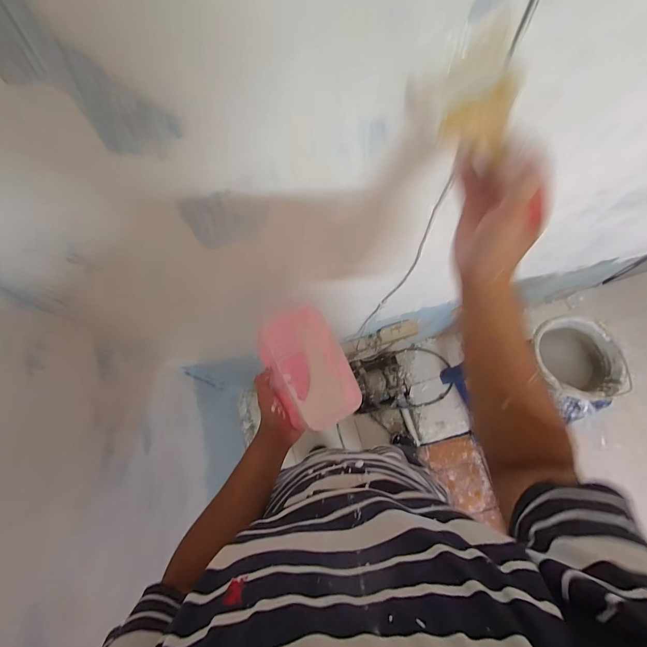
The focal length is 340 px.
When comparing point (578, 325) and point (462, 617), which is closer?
point (462, 617)

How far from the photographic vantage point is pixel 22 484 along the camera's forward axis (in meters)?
0.443

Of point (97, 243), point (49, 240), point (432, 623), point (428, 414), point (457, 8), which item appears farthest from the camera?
point (428, 414)

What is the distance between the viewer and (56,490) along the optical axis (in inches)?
19.43

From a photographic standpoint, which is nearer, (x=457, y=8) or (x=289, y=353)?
(x=457, y=8)

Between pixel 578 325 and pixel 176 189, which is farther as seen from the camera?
pixel 578 325

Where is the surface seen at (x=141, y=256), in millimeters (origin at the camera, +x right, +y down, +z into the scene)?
(-323, -119, 597)

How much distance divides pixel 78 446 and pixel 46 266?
0.914 feet

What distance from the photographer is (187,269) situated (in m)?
0.682

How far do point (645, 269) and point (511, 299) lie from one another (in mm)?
1819

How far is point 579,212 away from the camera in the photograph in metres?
0.789

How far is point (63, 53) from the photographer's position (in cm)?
24.9

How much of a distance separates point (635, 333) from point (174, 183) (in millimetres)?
2125

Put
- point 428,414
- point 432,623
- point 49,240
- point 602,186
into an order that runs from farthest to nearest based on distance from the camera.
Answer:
point 428,414 → point 602,186 → point 49,240 → point 432,623

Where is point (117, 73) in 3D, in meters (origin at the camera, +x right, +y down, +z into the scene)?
(-0.171, -0.207, 0.279)

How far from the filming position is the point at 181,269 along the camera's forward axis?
67.2cm

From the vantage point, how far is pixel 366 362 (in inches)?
62.40

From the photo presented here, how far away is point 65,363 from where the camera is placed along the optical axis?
0.526m

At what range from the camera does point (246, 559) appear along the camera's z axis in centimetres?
29.4

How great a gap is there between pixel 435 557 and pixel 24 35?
0.474m

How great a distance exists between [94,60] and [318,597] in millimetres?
436

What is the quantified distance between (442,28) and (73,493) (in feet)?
2.489

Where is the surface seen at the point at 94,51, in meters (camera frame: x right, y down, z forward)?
(-0.178, -0.212, 0.262)
